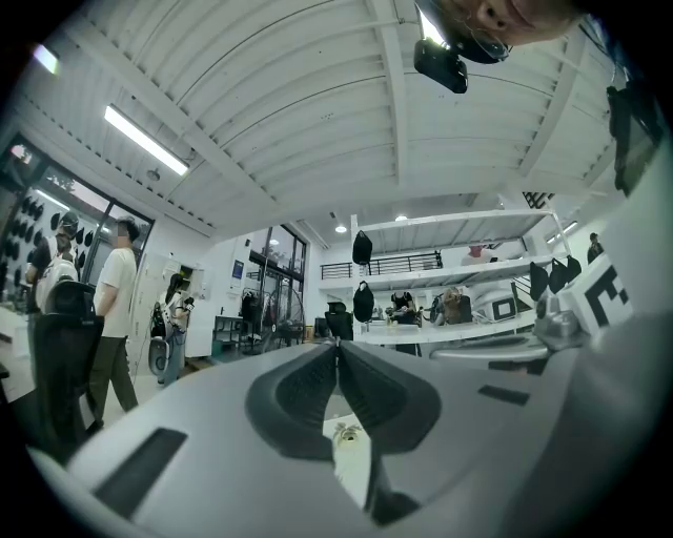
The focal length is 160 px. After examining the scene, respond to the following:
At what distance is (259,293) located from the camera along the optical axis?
4.417 m

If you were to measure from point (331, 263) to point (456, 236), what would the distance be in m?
6.570

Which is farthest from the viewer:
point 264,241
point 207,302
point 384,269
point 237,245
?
point 384,269

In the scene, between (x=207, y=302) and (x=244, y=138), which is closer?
(x=244, y=138)

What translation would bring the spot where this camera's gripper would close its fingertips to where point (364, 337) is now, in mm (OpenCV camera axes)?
(176, 424, 876)

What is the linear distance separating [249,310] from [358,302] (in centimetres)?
356.0

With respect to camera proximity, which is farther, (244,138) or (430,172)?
(430,172)

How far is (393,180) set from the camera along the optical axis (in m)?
1.881

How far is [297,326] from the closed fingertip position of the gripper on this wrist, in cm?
134.9

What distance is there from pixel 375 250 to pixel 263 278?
13.661 feet

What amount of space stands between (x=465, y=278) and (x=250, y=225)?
3.129 m

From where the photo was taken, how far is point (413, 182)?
180.7 cm

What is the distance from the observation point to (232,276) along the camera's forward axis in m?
3.418

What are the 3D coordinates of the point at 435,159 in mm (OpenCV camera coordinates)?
(1226, -1323, 1547)

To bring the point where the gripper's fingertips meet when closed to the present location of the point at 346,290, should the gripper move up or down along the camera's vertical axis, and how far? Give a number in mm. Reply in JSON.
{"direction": "down", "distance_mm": 1066}

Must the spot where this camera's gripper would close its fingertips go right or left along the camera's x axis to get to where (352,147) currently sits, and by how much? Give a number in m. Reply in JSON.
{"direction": "right", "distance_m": 0.173}

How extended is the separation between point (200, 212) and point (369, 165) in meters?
3.105

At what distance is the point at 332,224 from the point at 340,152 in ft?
16.670

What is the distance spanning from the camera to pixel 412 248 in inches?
63.79

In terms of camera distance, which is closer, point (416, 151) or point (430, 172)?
point (416, 151)

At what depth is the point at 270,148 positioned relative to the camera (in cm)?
147.5

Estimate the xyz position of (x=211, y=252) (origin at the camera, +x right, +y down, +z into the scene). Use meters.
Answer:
(-2.720, -0.289, 2.930)

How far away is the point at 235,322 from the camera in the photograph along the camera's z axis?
127.16 inches

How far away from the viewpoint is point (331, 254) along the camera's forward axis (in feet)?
25.768

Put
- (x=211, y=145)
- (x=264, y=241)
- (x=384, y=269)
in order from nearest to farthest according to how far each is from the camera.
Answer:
(x=211, y=145) → (x=264, y=241) → (x=384, y=269)

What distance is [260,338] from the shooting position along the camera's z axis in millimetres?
3719

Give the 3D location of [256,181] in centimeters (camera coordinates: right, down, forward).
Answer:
(-112.5, -118.8, 192.1)
